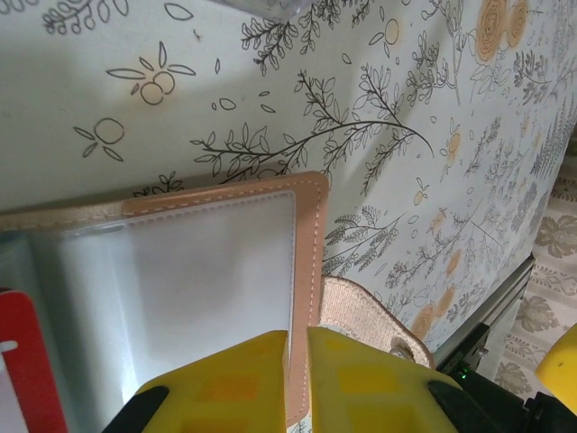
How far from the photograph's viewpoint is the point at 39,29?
0.063 meters

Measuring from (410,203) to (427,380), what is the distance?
13.5 centimetres

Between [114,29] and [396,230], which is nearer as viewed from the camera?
[114,29]

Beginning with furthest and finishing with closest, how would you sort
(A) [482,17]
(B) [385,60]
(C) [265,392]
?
1. (A) [482,17]
2. (B) [385,60]
3. (C) [265,392]

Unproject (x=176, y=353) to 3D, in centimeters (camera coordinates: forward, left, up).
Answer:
(9.2, 3.0, -3.6)

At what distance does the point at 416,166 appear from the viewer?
17.9 cm

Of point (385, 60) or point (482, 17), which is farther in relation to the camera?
point (482, 17)

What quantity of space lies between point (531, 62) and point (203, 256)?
0.284 meters

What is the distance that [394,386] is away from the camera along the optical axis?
63 millimetres

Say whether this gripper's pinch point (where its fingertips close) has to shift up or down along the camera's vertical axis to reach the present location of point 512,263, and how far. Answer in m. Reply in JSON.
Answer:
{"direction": "down", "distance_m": 0.024}

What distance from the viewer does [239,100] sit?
0.315ft

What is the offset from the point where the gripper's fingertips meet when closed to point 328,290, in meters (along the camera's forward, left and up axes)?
(0.035, -0.012, 0.008)

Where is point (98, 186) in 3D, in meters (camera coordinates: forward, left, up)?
(0.078, 0.043, 0.007)

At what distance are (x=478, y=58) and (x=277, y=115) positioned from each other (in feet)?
0.482

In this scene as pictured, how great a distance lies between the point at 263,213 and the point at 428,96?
0.115 metres

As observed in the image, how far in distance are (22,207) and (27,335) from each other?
25 mm

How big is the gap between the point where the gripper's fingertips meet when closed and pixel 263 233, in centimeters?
3.2

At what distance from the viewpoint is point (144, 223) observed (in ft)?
0.253

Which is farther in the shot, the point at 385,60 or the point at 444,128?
the point at 444,128

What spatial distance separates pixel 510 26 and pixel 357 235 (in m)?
0.166

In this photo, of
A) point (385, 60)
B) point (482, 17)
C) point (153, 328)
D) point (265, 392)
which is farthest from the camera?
point (482, 17)

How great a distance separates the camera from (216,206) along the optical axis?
8.7 centimetres

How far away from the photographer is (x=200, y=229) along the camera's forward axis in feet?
0.282

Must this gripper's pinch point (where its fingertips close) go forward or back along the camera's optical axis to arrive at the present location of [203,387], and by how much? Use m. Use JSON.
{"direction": "back", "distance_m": 0.029}

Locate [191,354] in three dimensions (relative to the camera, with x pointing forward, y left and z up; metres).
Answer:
(0.096, 0.027, -0.038)

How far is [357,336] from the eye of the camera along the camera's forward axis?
0.122 m

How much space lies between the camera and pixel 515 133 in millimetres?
278
